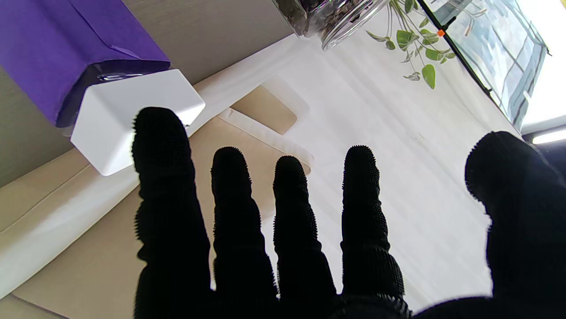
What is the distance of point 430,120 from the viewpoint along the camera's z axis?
71.9cm

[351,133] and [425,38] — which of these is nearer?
[351,133]

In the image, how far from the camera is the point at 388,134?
64.6 cm

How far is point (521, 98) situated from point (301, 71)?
1206 mm

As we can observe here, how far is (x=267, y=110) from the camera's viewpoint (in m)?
0.519

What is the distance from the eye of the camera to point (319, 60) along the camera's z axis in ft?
1.999

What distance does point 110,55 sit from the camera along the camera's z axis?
13.0 centimetres

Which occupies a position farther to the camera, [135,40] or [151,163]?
[135,40]

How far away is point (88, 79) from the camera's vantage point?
123 millimetres

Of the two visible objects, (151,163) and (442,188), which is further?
(442,188)

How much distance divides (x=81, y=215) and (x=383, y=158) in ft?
2.058

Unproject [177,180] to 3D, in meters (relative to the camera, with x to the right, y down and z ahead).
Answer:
(-0.036, 0.008, 0.079)

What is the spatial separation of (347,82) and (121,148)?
0.586 metres

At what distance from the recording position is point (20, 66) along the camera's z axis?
0.130 metres

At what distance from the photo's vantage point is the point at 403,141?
663 mm

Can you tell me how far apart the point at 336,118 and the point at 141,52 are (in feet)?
1.601

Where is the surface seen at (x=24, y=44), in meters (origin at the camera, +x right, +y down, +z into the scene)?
(-0.139, -0.059, 0.124)

